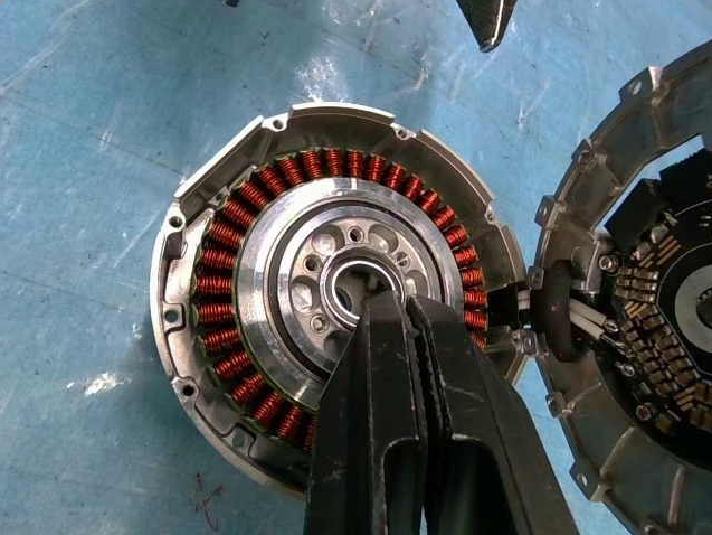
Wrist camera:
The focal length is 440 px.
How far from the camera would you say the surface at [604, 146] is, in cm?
9.7 cm
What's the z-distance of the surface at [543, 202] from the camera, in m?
0.111 m
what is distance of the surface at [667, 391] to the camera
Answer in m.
0.084 m
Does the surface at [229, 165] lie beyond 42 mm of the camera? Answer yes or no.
yes
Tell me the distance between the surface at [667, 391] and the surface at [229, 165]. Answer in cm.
10.1 cm
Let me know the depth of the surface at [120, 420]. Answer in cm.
10.2 cm
